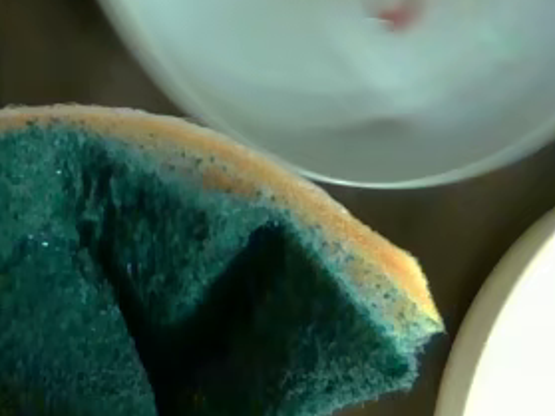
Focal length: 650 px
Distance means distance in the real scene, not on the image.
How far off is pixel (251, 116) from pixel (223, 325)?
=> 10.4 cm
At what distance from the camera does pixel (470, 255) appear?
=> 23.1 cm
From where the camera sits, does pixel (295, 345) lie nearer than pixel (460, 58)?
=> Yes
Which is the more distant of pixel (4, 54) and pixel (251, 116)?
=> Pixel (251, 116)
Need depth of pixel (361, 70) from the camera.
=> 19.9 cm
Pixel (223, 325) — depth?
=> 8.0 cm
